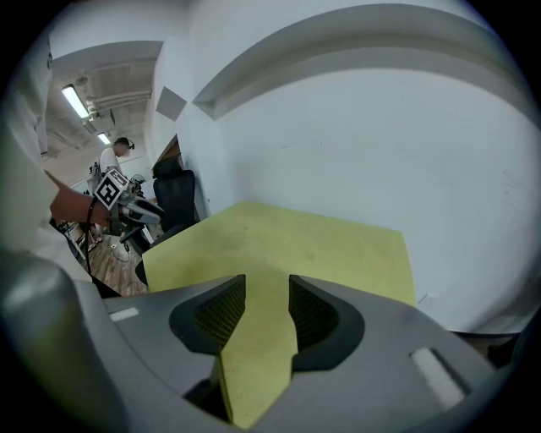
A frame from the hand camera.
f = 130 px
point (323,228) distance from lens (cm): 42
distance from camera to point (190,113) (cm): 66
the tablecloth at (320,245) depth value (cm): 35
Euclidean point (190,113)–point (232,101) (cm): 32
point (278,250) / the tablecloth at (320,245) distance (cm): 13
